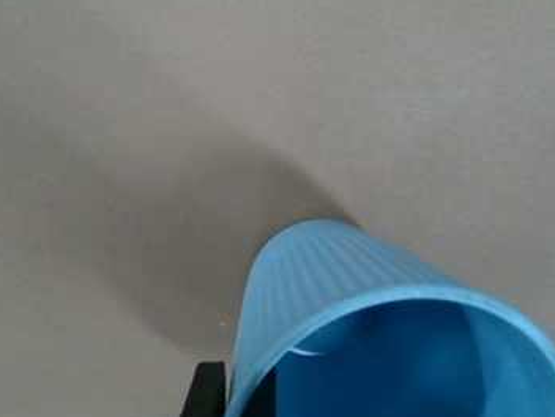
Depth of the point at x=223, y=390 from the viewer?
The camera is 15.1 cm from the point at x=223, y=390.
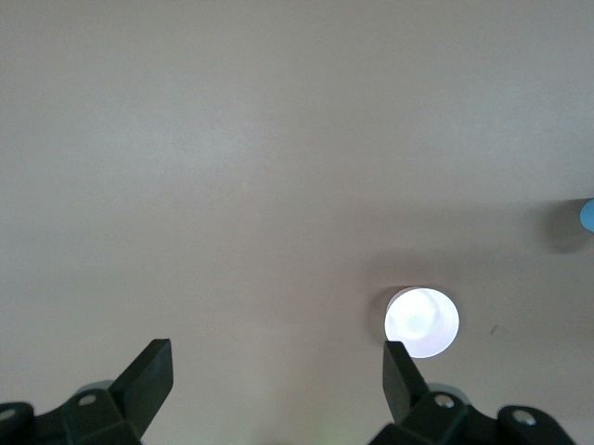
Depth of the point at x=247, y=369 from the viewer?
The camera is 63.8 cm from the point at x=247, y=369.
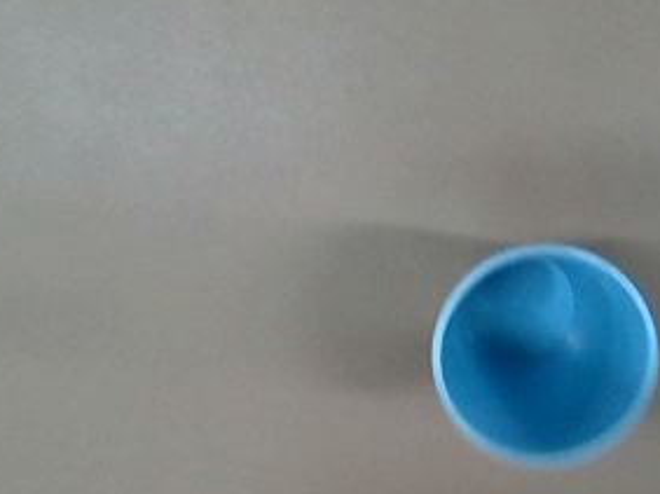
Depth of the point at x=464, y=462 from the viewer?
The camera is 43.7 cm from the point at x=464, y=462.
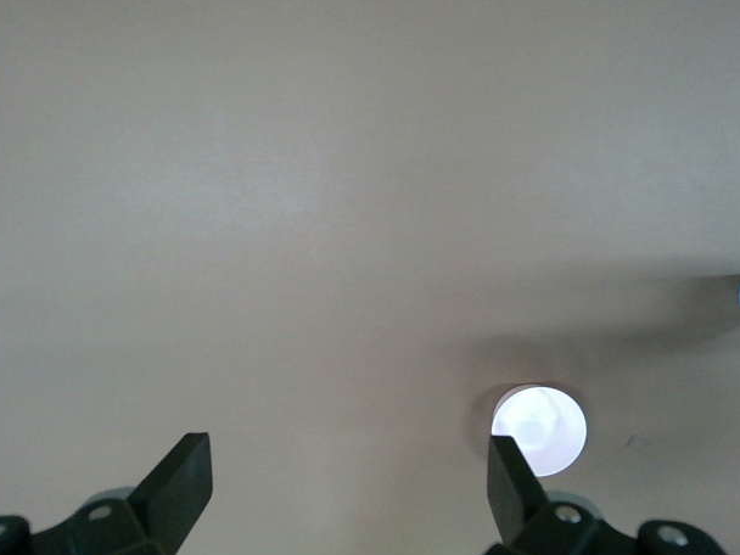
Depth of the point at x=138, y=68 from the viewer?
The camera is 60.4 cm from the point at x=138, y=68.
